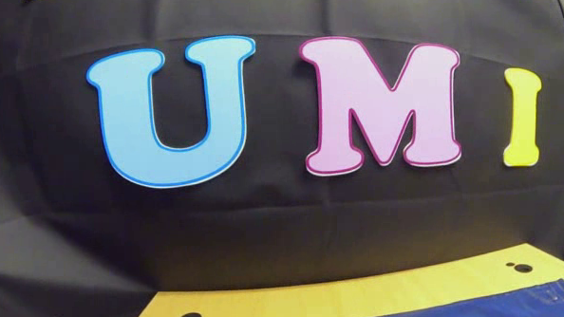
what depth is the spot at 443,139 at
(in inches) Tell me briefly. In camera coordinates, the spot at 443,139 has a depth of 24.0 inches.
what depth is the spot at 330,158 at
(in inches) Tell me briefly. The spot at 330,158 lies at roughly 23.5 inches from the camera.
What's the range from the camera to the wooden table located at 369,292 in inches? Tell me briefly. The estimated depth of the wooden table located at 369,292 from the camera is 23.6 inches.
